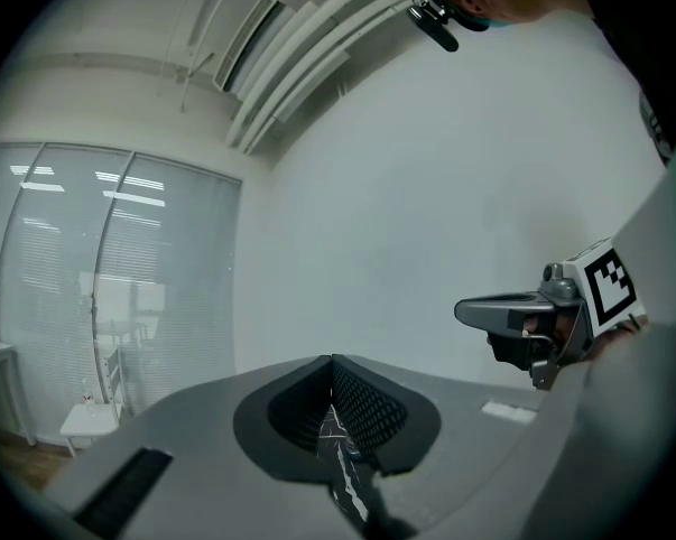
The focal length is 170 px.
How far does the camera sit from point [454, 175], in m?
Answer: Depth: 0.507 m.
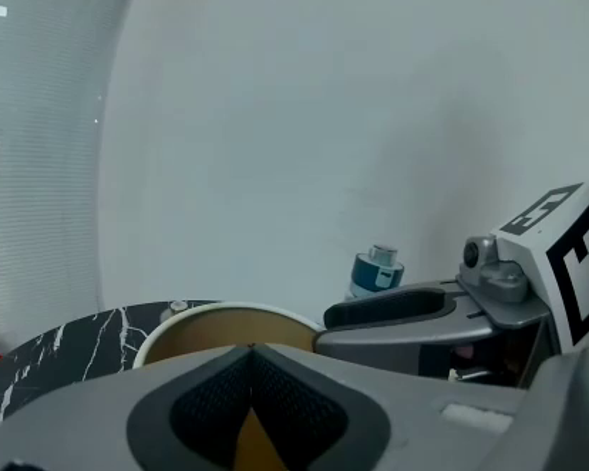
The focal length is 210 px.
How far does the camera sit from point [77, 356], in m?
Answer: Depth: 0.224 m.
